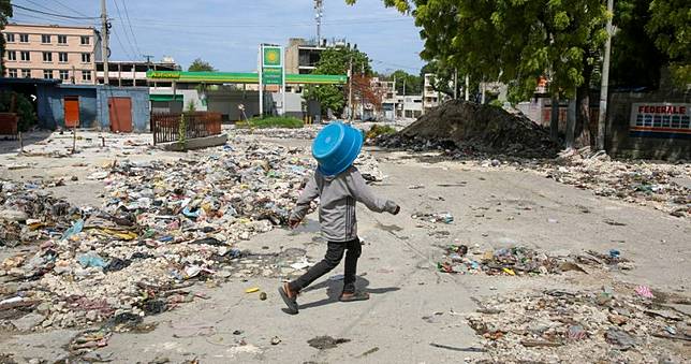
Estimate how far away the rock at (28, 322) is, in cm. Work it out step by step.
Opposite edges: (15, 328), (44, 315)
True size ≈ 26.6 cm
Apparent size = √((44 − 15)² + (328 − 315)²) = 32 px
Focal length ≈ 570 px
Distance from the camera = focal length × true size / apparent size = 570 × 26.6 / 32 = 473.8 cm
